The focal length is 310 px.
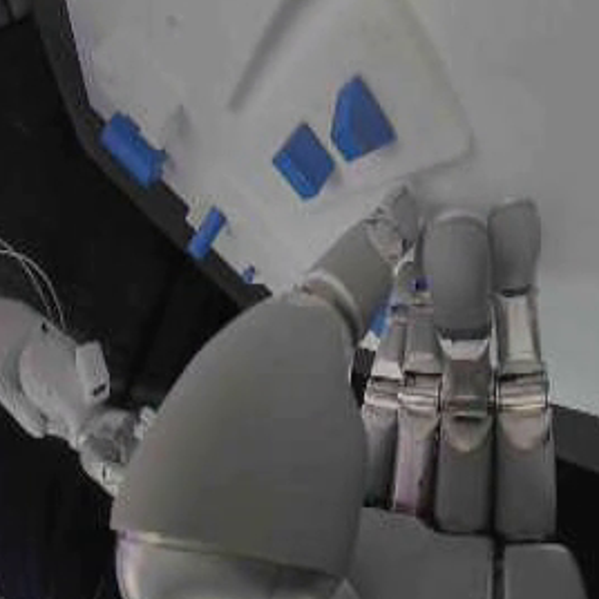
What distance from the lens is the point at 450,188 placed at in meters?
0.106

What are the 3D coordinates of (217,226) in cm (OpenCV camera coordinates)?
(-6.9, -5.0, 25.2)

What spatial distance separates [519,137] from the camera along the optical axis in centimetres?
7.3

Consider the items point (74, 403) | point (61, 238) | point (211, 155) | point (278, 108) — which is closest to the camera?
point (278, 108)

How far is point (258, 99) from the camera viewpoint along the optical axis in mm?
139

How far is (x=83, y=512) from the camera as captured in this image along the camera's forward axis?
3.581ft

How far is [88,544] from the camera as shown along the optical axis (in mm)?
1099

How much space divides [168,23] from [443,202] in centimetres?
14.4

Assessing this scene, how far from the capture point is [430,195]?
11.5cm

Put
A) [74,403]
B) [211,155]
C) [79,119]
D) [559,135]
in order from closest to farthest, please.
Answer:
1. [559,135]
2. [211,155]
3. [74,403]
4. [79,119]

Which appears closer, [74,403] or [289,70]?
[289,70]

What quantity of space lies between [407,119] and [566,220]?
6.2cm

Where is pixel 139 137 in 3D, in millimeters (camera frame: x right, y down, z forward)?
(-150, -121, 250)

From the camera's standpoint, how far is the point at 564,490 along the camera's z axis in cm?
37.5

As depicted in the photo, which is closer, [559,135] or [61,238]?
[559,135]

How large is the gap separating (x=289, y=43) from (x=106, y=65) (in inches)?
6.32

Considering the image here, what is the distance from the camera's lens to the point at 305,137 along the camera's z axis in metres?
0.120

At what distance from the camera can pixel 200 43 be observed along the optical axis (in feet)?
0.397

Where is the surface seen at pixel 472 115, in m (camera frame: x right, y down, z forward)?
(0.053, -0.048, 0.079)

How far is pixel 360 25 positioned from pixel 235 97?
82 millimetres

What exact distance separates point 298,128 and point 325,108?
1.5 centimetres

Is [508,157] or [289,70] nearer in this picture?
[508,157]

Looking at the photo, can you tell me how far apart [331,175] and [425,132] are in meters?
0.054
